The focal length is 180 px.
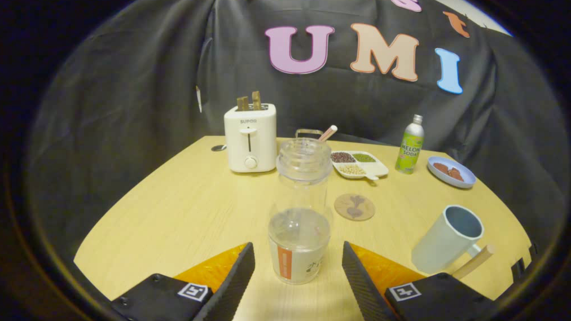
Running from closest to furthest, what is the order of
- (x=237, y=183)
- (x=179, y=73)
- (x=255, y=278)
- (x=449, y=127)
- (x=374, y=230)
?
1. (x=255, y=278)
2. (x=374, y=230)
3. (x=237, y=183)
4. (x=179, y=73)
5. (x=449, y=127)

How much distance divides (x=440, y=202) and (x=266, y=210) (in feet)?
1.371

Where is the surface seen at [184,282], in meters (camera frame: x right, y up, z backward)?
(-0.056, -0.070, -0.064)

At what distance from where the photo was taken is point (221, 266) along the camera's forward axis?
3.71 inches

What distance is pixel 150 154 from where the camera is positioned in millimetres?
561

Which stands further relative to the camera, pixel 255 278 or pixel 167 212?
pixel 167 212

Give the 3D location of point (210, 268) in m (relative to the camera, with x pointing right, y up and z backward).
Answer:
(-0.050, -0.075, -0.091)

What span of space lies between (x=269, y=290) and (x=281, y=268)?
5.4 cm

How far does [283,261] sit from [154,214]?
1.002 ft

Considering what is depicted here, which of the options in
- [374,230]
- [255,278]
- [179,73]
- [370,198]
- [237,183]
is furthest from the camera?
[179,73]

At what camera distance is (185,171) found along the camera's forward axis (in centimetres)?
46.3

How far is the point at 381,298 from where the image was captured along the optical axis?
0.053 m

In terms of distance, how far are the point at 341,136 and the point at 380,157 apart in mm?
287

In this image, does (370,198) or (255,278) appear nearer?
(255,278)

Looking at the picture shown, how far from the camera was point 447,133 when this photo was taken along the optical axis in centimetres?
70.4

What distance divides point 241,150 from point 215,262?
32.7 cm

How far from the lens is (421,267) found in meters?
0.168

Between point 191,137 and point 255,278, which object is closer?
point 255,278

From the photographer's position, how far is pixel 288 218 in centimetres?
14.0

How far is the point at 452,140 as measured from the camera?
2.329 feet

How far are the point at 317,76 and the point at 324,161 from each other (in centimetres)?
74.6

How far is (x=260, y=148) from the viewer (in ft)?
1.334

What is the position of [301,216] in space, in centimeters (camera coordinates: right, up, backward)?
(1.1, -5.0, -13.6)
